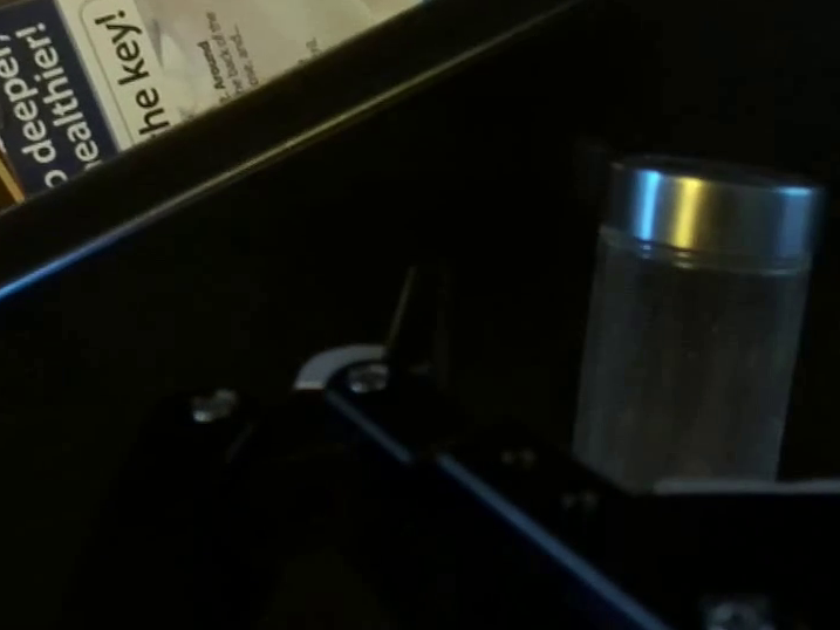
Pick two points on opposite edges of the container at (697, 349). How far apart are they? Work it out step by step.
Actual span: about 4.1 cm
Edge pixels: (588, 311), (799, 345)
Apparent span = sqrt((799 - 588)^2 + (345 - 311)^2) = 214 px
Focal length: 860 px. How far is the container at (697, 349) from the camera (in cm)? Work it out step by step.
Distance = focal length * actual span / apparent span = 860 * 4.1 / 214 = 16.5 cm
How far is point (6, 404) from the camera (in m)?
0.19
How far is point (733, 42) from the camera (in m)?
0.19
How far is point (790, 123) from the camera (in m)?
0.20
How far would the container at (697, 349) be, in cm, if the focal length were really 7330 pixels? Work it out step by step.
Distance = focal length * actual span / apparent span = 7330 * 4.1 / 214 = 140.4 cm
